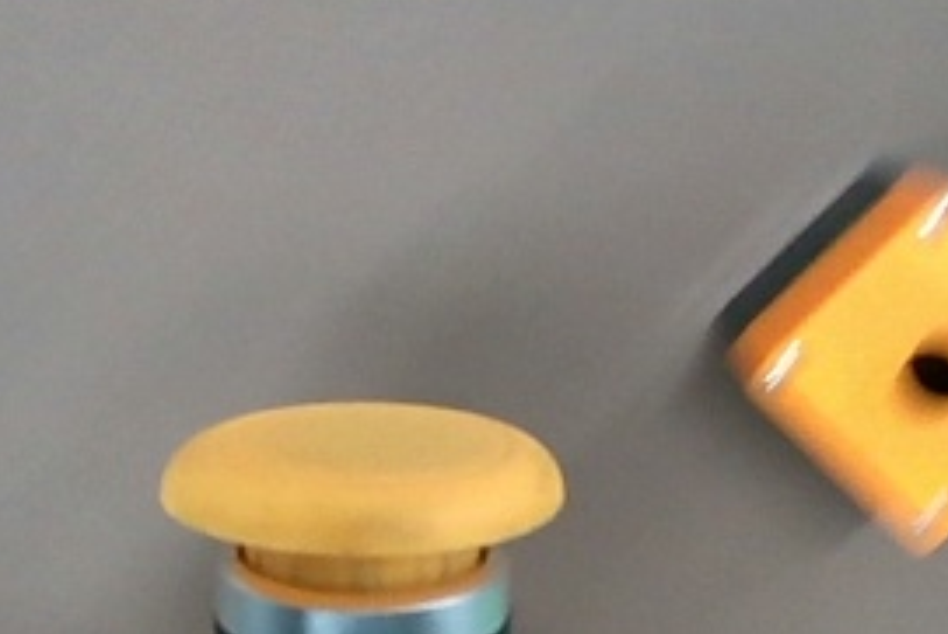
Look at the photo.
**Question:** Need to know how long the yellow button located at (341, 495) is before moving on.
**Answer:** 3.9 cm

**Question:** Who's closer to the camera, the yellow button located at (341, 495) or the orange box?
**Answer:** the yellow button

